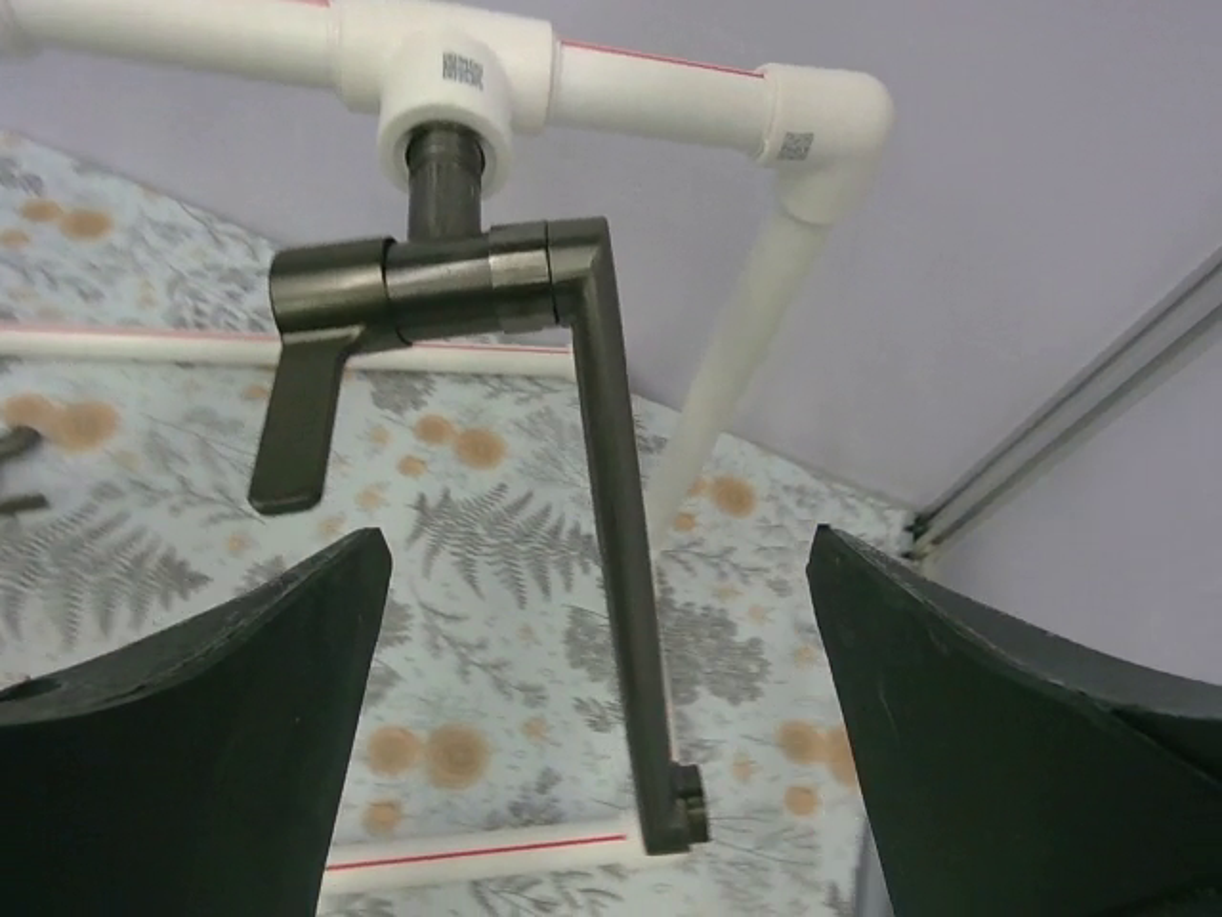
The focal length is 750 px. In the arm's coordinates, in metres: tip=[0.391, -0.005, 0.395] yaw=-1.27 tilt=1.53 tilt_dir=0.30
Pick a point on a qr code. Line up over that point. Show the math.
Qr code: at (795, 148)
Going straight down, the gripper lands at: (479, 860)
Error right in the image ≈ 0.067 m
Error up in the image ≈ 0.160 m
Image right, in the arm's axes = (cos(yaw), sin(yaw)) = (cos(-1.27), sin(-1.27)) = (0.296, -0.955)
Image up, in the arm's axes = (-sin(yaw), cos(yaw)) = (0.955, 0.296)
Move = error right × image right + error up × image up = 0.067 × (0.296, -0.955) + 0.160 × (0.955, 0.296) = (0.173, -0.017) m
Goal = tip + move = (0.391, -0.005) + (0.173, -0.017) = (0.564, -0.022) m
Length of the move = √(0.173² + (-0.017)²) = 0.174 m
Already lined up (within 0.02 m)? 0.174 ≥ 0.02, so no
